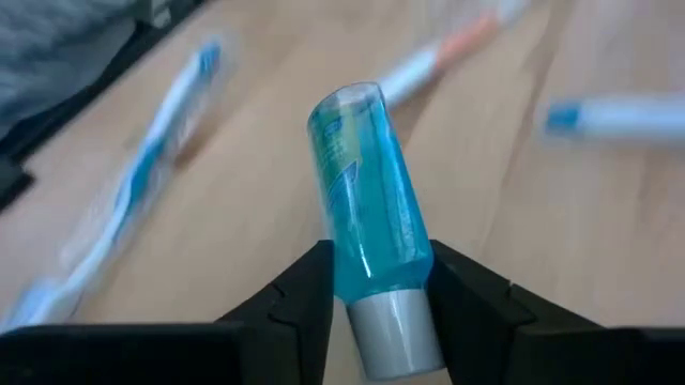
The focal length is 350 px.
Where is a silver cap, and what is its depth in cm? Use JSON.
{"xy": [391, 320], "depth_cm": 8.5}
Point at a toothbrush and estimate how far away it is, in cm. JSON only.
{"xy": [48, 304], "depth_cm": 14.3}
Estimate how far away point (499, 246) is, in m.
0.14
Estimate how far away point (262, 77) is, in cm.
20.7
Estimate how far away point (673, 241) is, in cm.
12.8
